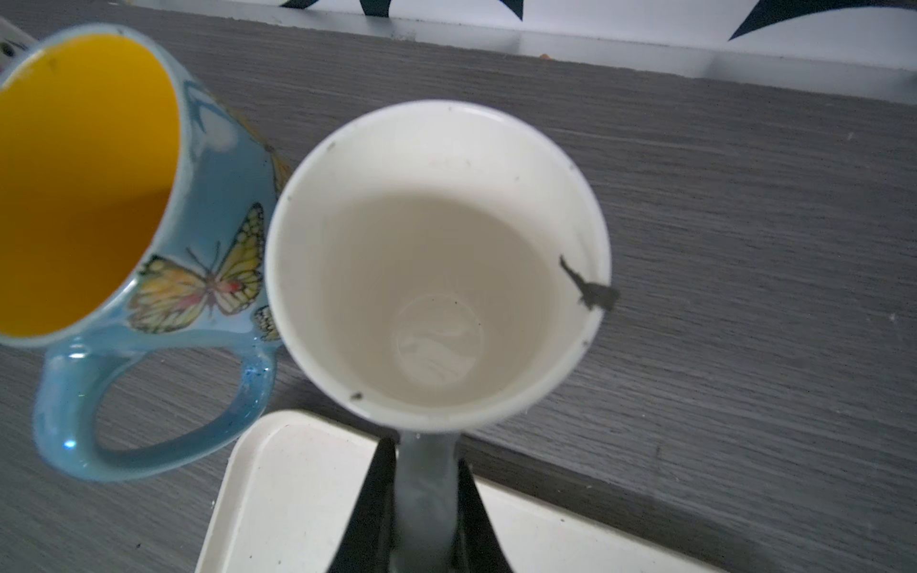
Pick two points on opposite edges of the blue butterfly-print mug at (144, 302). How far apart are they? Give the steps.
Physical size ≈ 12.5 cm
Opposite edges: (144, 36), (144, 476)
Apparent size = 476 − 36 = 440 px
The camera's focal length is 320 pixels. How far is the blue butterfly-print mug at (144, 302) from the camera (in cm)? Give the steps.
Distance from the camera = focal length × physical size / apparent size = 320 × 12.5 / 440 = 9.1 cm
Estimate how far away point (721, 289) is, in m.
0.158
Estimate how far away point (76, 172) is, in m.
0.104
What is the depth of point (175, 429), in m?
0.195
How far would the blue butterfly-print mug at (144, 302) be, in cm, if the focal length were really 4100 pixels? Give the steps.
Distance from the camera = focal length × physical size / apparent size = 4100 × 12.5 / 440 = 116.5 cm
